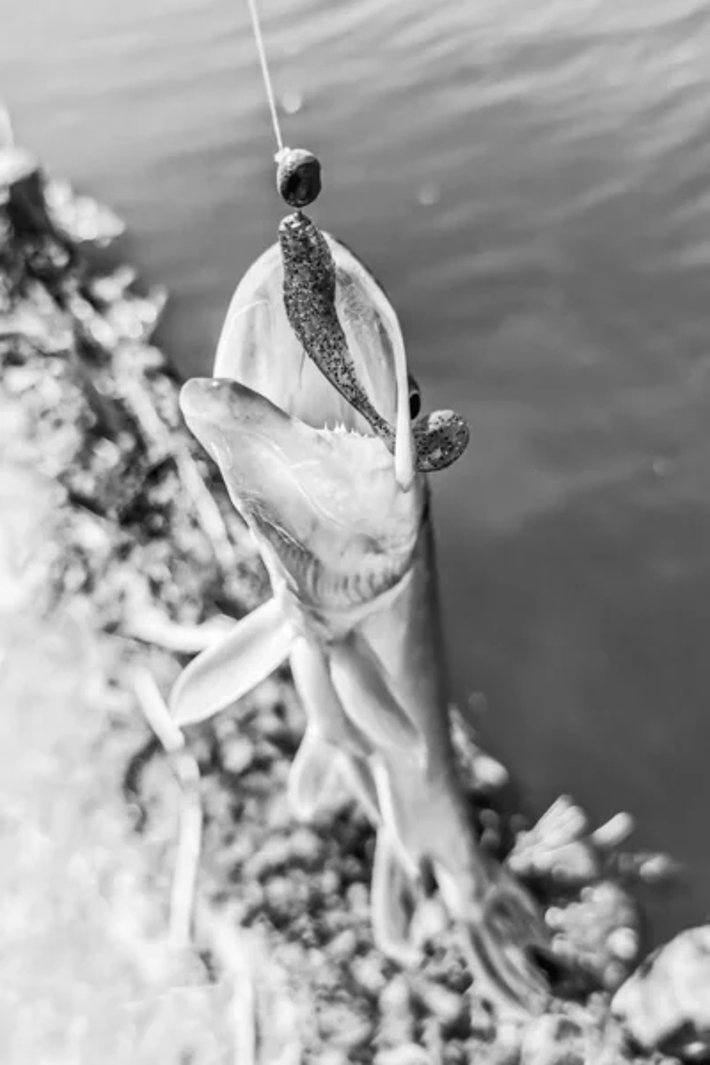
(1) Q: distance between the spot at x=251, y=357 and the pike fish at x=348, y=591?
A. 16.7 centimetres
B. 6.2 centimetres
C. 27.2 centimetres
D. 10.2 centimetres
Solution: D
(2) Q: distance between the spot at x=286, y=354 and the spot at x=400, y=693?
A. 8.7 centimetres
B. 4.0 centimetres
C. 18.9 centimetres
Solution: C
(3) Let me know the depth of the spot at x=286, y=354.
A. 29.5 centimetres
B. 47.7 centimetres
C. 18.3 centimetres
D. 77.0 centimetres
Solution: B
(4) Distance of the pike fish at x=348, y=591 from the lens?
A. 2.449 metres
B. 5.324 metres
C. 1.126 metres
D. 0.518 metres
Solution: D
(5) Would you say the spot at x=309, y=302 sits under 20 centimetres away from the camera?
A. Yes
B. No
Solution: B
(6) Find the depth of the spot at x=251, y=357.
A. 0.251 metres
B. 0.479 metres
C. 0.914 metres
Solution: B
